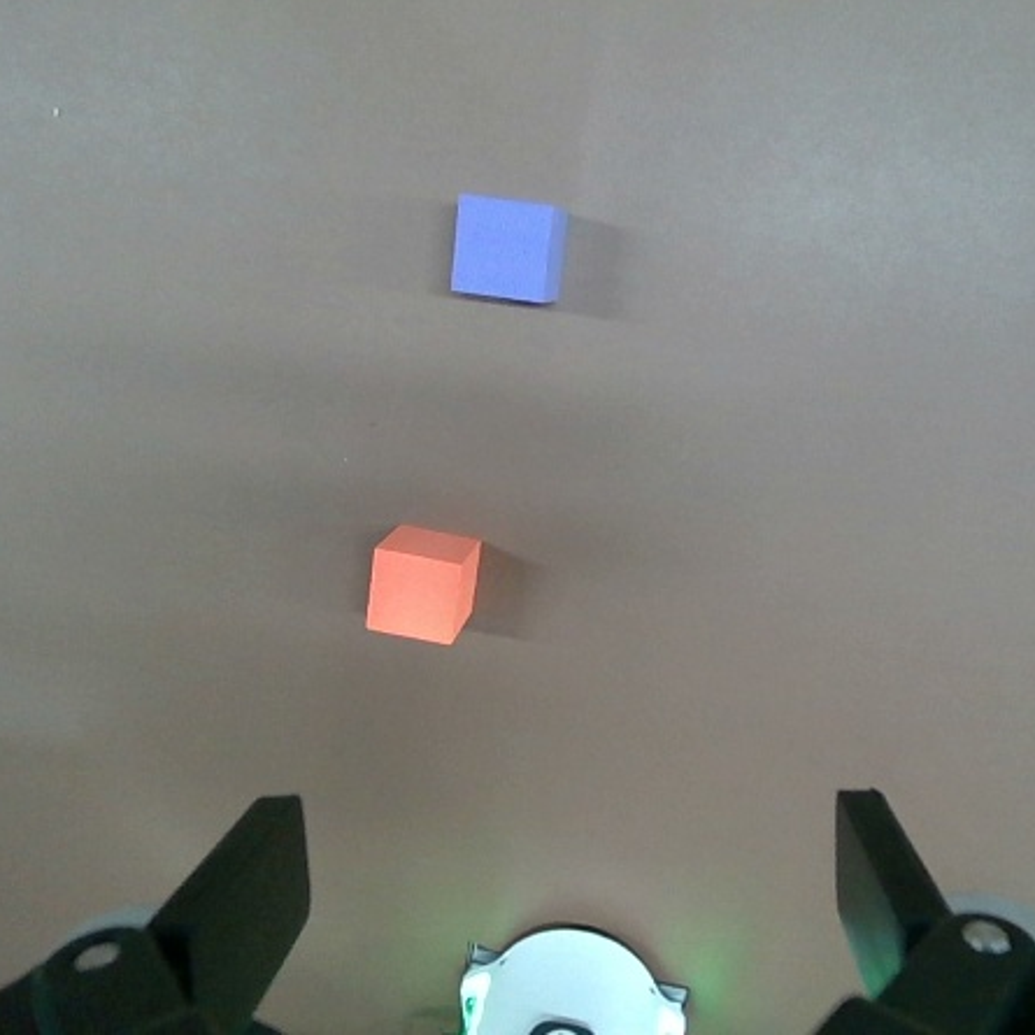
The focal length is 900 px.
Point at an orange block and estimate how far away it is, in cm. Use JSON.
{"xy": [422, 598], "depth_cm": 61.4}
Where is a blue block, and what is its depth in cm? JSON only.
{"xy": [510, 243], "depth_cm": 56.2}
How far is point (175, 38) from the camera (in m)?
0.609
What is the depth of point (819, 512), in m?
0.641
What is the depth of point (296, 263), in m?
0.636
